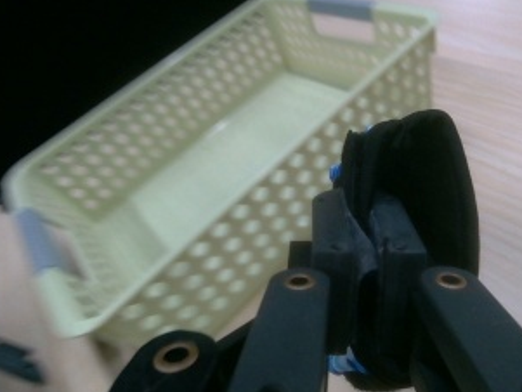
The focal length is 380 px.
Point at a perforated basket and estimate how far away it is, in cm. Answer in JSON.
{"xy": [156, 200], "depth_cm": 35.6}
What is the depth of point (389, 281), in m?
0.076
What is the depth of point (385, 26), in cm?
29.7
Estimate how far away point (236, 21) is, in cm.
37.4
